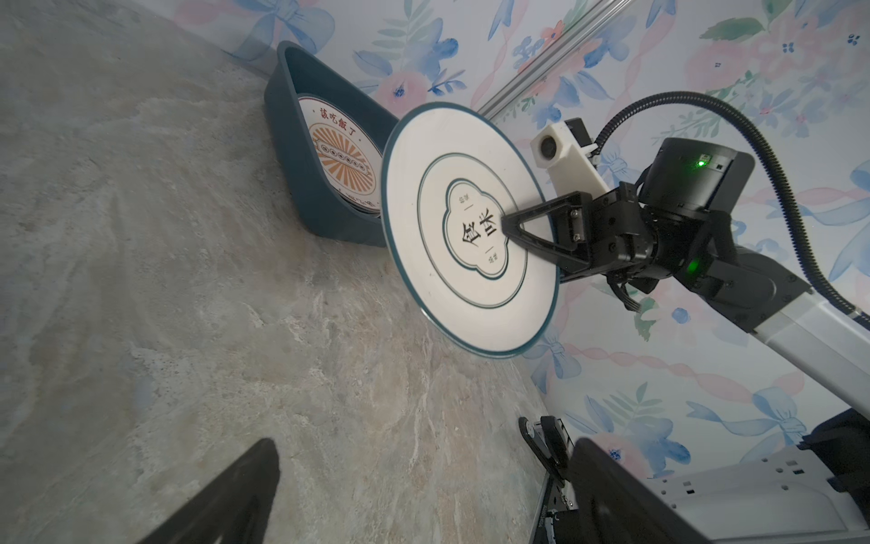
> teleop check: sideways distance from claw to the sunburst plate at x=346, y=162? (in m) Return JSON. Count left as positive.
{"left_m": 0.113}
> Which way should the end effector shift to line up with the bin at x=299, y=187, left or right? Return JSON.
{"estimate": "left"}
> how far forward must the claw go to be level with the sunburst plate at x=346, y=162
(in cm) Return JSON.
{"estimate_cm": 40.7}
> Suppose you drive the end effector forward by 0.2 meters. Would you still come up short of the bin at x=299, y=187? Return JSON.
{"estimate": true}
